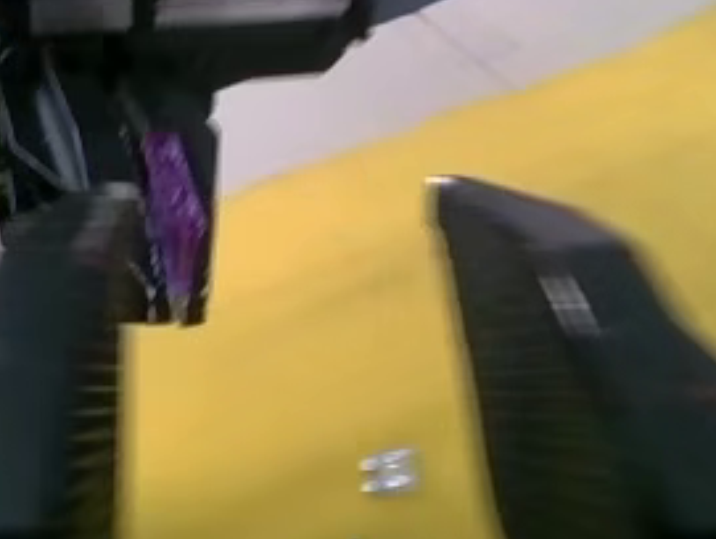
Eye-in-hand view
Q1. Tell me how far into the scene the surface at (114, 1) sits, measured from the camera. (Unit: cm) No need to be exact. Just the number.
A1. 19

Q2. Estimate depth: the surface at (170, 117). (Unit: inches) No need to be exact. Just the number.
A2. 7

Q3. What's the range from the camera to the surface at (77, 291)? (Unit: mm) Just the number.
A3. 72

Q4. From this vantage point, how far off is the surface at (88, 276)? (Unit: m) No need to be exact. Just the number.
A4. 0.07

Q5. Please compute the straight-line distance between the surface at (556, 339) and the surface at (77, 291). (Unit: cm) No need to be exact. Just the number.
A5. 3

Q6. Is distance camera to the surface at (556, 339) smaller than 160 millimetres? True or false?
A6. true

